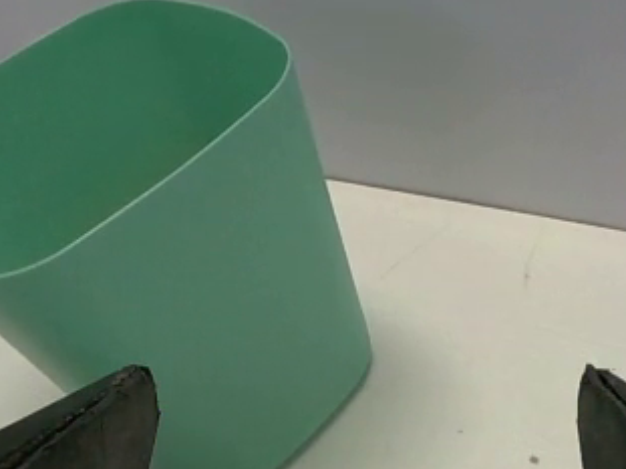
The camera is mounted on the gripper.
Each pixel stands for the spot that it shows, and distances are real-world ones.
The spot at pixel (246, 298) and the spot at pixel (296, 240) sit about five centimetres from each other.
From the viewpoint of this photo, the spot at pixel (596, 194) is sixty-one centimetres away.
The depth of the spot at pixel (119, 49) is fifty-five centimetres.
